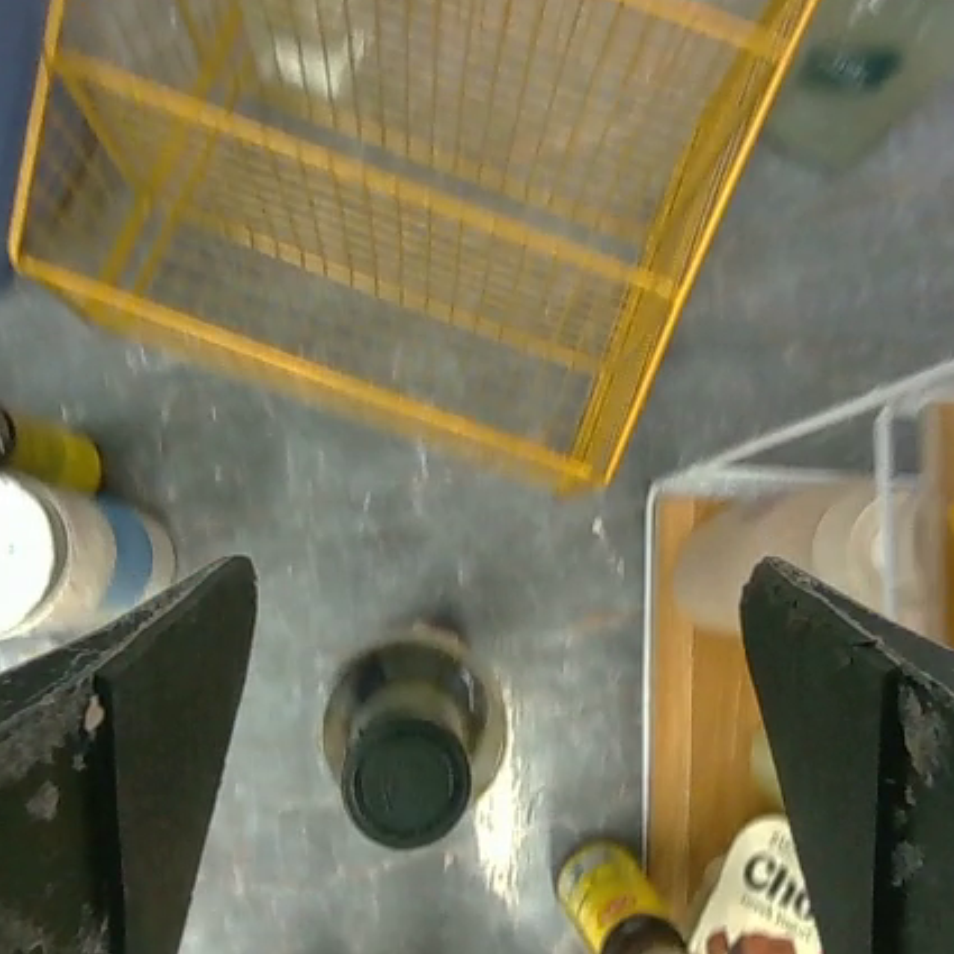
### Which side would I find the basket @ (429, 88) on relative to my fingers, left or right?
left

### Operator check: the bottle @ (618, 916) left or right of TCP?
right

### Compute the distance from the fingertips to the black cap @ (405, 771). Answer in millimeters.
83

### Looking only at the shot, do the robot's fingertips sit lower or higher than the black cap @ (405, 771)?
higher

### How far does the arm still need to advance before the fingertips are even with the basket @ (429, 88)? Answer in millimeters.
405

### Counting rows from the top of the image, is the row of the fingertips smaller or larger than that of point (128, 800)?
smaller

